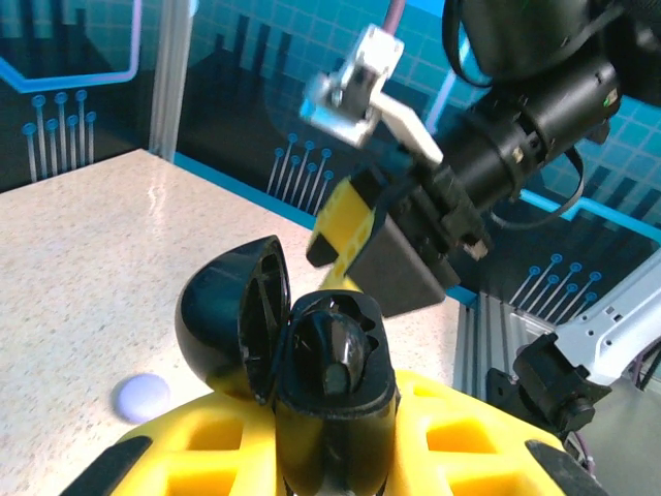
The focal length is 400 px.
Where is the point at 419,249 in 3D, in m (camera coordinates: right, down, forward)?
(0.046, 0.001, 0.208)

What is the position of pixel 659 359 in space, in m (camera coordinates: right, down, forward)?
(0.528, 0.179, 0.639)

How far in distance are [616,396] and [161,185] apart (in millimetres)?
866

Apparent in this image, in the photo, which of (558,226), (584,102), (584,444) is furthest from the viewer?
(558,226)

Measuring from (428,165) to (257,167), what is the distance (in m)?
0.676

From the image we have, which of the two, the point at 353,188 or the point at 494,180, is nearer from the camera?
the point at 494,180

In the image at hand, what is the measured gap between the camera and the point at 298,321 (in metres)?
0.071

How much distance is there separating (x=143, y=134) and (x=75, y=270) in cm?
40.7

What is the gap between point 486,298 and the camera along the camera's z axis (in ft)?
2.555

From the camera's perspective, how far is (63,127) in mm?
637

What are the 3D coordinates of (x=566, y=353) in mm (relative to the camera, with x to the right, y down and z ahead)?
(255, 115, 431)

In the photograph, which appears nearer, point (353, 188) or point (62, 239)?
point (353, 188)

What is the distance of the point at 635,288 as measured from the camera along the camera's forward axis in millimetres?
395

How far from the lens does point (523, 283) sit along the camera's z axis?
2.477ft

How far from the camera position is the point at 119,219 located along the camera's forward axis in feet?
2.029

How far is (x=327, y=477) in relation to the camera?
0.062 meters

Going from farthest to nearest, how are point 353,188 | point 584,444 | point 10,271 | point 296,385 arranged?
point 584,444
point 10,271
point 353,188
point 296,385

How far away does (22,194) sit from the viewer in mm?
593

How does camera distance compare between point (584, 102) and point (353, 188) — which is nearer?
point (584, 102)

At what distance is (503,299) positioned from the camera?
2.561ft

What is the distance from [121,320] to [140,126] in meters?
0.484

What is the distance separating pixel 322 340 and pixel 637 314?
1.466ft

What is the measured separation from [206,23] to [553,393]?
2.633ft
